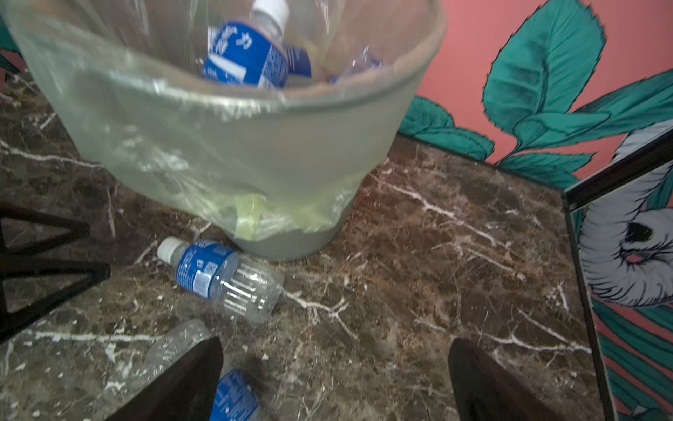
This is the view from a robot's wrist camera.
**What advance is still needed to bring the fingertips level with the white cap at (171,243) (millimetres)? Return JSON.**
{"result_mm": 199}

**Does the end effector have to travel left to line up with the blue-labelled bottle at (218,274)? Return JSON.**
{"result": true}

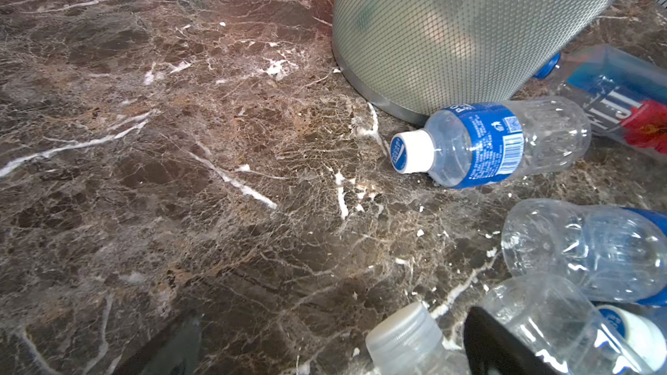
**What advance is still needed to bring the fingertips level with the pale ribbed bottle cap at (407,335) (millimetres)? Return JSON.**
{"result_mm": 28}

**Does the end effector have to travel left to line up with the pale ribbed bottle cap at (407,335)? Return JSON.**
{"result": false}

